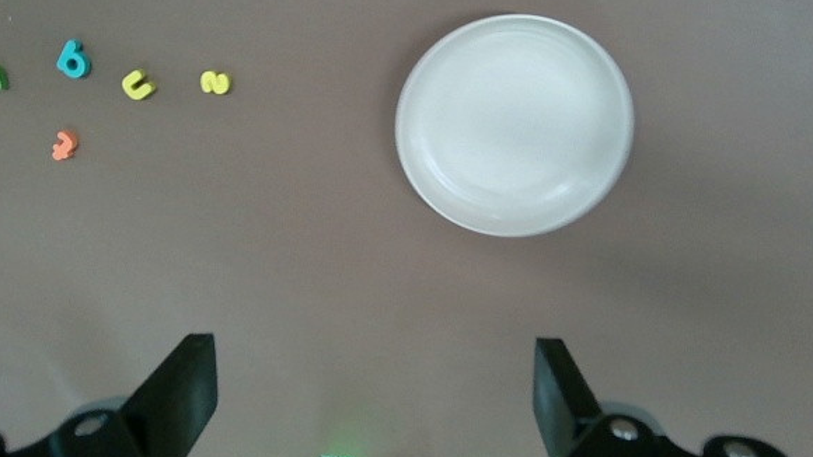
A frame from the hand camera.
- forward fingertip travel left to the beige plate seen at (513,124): 12.9 in.
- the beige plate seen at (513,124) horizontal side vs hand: Right.
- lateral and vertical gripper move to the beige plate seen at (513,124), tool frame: Right: 4.0 in; up: 1.9 in.
